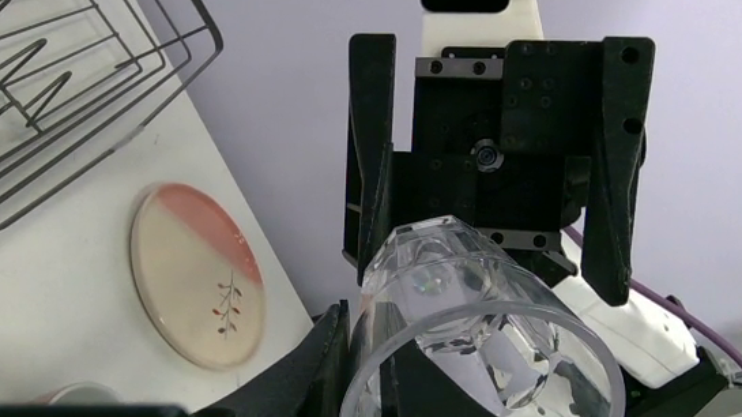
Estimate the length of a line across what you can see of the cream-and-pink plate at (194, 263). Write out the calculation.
Physical size ≈ 20.5 cm
Opposite edges: (158, 187), (235, 366)
Apparent size = sqrt((235 - 158)^2 + (366 - 187)^2) = 195 px
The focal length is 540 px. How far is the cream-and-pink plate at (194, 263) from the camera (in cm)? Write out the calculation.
Distance from the camera = focal length * physical size / apparent size = 540 * 20.5 / 195 = 56.8 cm
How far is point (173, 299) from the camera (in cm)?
51.6
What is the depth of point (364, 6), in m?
0.671
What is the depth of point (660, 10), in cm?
65.6
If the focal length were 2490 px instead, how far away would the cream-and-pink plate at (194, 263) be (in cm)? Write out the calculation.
Distance from the camera = focal length * physical size / apparent size = 2490 * 20.5 / 195 = 261.8 cm
